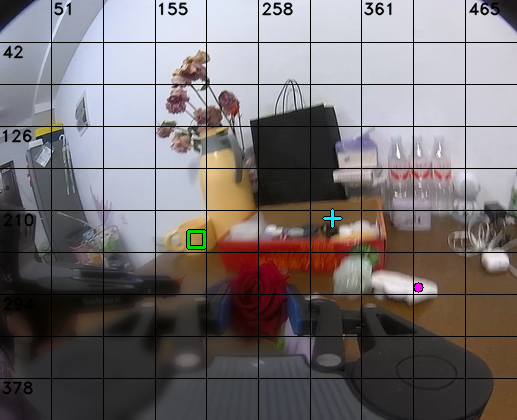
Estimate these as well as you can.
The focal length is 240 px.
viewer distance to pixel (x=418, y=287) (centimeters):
28.4
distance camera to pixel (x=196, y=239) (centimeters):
60.2
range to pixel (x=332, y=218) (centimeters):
58.2
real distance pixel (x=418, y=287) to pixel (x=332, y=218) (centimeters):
32.2
